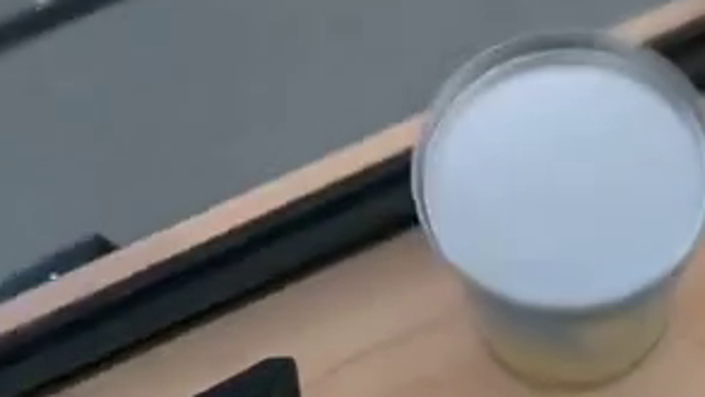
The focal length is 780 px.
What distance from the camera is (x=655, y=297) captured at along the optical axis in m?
0.17

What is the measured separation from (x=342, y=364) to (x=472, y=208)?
0.11 metres

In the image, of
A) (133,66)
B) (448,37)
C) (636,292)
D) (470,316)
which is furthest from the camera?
(133,66)

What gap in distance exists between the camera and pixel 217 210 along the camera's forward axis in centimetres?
29.0

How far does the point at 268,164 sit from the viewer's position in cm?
133.2

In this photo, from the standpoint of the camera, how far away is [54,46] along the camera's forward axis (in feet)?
5.08

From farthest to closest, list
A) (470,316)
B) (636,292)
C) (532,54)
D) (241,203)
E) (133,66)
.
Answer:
(133,66) > (241,203) > (470,316) > (532,54) > (636,292)

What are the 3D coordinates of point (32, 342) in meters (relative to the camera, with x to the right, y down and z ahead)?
(-0.106, 0.050, 0.290)

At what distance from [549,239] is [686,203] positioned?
31mm

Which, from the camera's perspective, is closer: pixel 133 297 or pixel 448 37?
pixel 133 297

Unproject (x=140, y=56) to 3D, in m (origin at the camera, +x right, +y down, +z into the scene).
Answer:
(-0.356, -0.245, 1.488)

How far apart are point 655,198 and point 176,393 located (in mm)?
184

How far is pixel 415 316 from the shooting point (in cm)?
26.8

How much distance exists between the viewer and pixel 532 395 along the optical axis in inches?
9.68

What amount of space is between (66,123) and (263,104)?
348 millimetres

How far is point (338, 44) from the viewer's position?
4.569ft

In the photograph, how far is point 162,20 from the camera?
1.51 metres

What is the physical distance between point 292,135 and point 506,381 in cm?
111.2

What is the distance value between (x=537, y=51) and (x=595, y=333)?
0.07 metres

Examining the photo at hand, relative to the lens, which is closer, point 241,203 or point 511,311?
point 511,311

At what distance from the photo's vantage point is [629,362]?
22.9 cm

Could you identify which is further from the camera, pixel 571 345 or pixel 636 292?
pixel 571 345

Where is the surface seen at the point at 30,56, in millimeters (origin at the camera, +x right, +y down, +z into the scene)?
(-556, -248, 1550)
